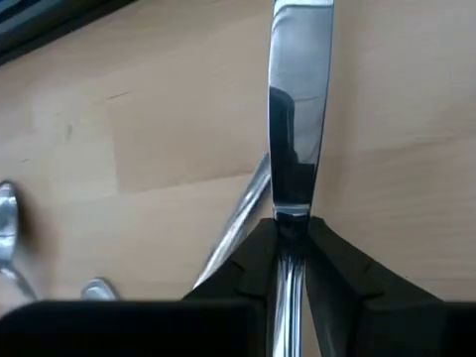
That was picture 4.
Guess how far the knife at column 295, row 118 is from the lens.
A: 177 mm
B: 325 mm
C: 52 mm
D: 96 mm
D
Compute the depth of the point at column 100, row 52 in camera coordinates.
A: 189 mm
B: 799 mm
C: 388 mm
A
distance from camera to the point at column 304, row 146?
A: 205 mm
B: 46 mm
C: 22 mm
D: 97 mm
D
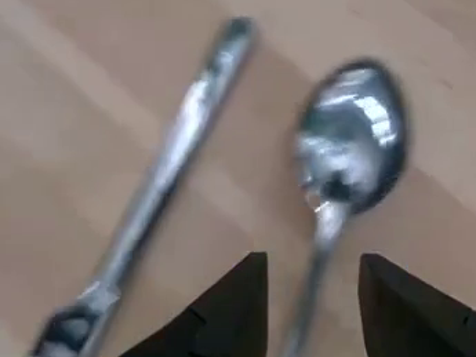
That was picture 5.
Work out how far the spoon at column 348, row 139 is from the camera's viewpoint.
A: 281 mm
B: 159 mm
B
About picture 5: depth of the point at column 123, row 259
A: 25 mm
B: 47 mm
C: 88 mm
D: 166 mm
D
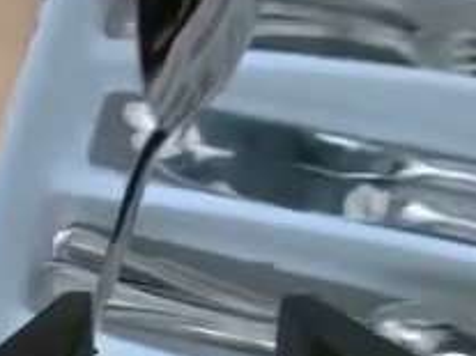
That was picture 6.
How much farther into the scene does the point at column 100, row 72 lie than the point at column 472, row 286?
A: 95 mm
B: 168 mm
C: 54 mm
C
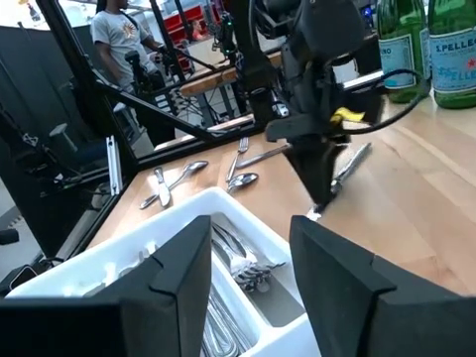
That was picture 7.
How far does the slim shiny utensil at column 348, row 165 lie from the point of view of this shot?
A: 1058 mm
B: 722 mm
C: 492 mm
C
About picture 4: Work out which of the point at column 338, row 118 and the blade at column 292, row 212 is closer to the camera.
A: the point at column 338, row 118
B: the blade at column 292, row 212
B
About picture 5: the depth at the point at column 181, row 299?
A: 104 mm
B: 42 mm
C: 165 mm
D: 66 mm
C
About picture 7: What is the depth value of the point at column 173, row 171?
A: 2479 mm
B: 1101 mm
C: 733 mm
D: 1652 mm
C
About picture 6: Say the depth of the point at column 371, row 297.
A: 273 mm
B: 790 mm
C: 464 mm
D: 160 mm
A
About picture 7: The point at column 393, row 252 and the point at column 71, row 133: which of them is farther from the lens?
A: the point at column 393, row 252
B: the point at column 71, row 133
B
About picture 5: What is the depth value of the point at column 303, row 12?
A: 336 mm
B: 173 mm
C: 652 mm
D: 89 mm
B
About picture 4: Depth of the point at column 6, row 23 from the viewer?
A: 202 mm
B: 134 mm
A
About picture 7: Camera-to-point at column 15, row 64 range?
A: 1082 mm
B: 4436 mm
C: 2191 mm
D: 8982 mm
C
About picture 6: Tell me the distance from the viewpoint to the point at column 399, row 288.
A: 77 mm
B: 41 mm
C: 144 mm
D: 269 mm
D
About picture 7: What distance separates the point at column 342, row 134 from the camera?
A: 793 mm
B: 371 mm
B
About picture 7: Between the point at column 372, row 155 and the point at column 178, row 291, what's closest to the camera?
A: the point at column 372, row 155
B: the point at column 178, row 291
B
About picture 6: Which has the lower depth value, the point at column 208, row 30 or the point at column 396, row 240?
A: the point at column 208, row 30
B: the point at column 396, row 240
A
